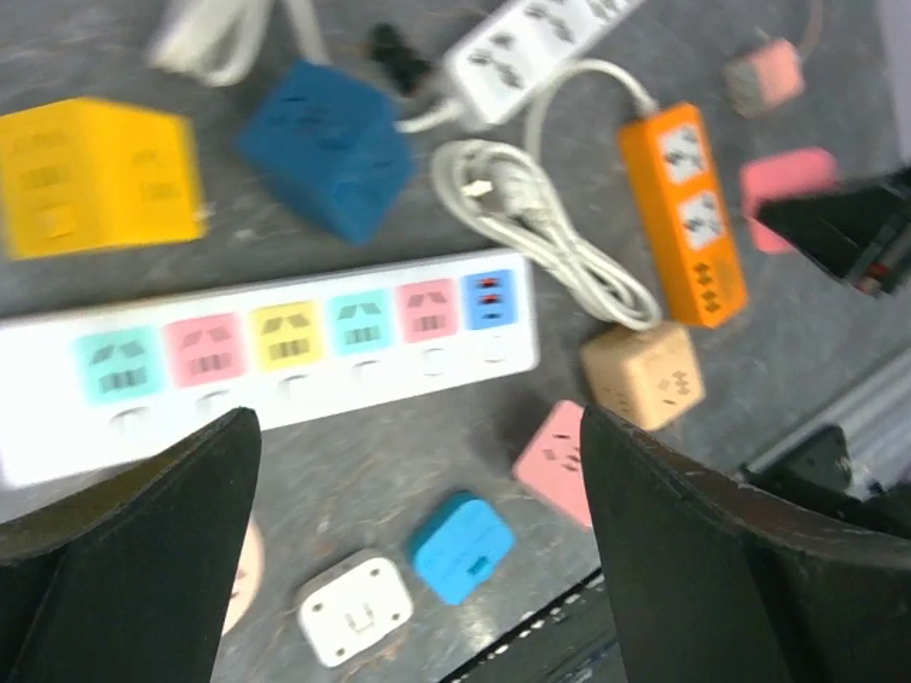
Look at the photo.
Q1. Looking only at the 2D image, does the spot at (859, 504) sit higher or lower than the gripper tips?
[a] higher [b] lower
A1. [b] lower

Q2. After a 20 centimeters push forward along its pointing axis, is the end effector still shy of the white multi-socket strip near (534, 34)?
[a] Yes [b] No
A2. [a] Yes

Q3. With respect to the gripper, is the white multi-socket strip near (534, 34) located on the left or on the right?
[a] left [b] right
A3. [b] right

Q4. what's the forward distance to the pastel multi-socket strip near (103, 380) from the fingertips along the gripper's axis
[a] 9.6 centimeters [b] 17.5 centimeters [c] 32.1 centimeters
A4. [a] 9.6 centimeters

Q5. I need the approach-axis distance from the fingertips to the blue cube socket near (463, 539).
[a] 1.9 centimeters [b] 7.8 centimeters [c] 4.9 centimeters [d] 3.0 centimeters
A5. [b] 7.8 centimeters

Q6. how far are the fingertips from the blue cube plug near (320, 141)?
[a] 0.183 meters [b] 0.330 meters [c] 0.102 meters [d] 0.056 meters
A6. [a] 0.183 meters

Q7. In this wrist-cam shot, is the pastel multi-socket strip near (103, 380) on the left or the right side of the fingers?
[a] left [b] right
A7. [a] left

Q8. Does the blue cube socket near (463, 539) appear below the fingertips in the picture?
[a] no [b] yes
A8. [b] yes

